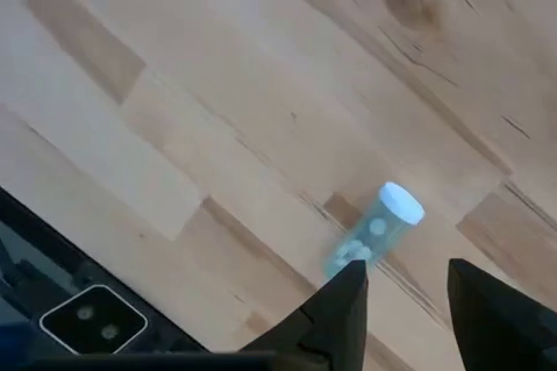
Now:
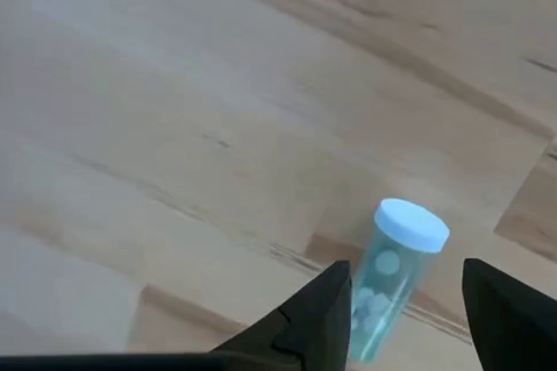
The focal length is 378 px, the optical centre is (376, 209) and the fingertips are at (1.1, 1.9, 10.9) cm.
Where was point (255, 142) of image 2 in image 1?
[315, 121]
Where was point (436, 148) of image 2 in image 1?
[431, 158]
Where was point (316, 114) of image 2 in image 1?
[361, 115]
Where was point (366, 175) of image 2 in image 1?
[379, 162]
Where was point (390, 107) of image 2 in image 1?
[409, 123]
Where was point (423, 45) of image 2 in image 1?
[442, 91]
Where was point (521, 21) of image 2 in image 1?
[506, 93]
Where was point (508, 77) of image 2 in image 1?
[490, 126]
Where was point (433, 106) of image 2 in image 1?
[436, 130]
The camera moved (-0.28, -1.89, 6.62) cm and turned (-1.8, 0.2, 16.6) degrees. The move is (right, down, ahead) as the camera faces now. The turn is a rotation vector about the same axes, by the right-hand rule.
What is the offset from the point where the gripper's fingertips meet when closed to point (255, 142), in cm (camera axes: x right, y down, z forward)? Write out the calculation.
Same point in image 1: (315, 121)
Lens distortion: small
Corrected for the turn = (315, 121) rotated by (1.8, -0.2, -16.6) degrees = (289, 130)
Shift in x = 289 - 255 = 34 px
Pixels from centre = 289 - 376 = -87 px
Depth = (focal length * move right - pixels from centre * move ahead) / shift = (378 * (-0.28) - (-87) * 6.62) / 34 = (-105.84 - (-575.94)) / 34 = 470.1 / 34 = 13.8 cm
Right of the camera = (x - centre x) * depth / focal length = (255 - 376) * 13.8 / 378 = -4.4 cm
Down from the camera = (y - centre y) * depth / focal length = (142 - 209) * 13.8 / 378 = -2.4 cm
From the fingertips = (right, down, depth) - fingertips = (-4.4, -2.4, 13.8) - (1.1, 1.9, 10.9) = (-5.5, -4.3, 2.9) cm
Would the fingertips close on that exact spot? no
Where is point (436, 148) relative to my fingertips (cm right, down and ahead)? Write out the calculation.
Same point in image 1: (431, 158)
Lens distortion: small, but the point shifts too little to triangulate reliably
Depth ~ 14.1 cm
Right of the camera = (x - centre x) * depth / focal length = (436 - 376) * 14.1 / 378 = 2.2 cm
Down from the camera = (y - centre y) * depth / focal length = (148 - 209) * 14.1 / 378 = -2.3 cm
From the fingertips = (right, down, depth) - fingertips = (2.2, -2.3, 14.1) - (1.1, 1.9, 10.9) = (1.1, -4.2, 3.2) cm
Would the fingertips close on that exact spot? no
